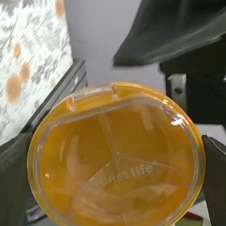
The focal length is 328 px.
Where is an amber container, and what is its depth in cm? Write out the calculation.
Location: (116, 161)
Endpoints: (27, 172), (204, 153)
Size in pixels = sqrt((204 - 27)^2 + (172 - 153)^2) = 178 px
Physical size: about 7.2 cm
Depth = focal length * physical size / size in pixels = 328 * 7.2 / 178 = 13.3 cm
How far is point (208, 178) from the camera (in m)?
0.131
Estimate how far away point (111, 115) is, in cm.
12.9
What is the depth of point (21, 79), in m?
0.479
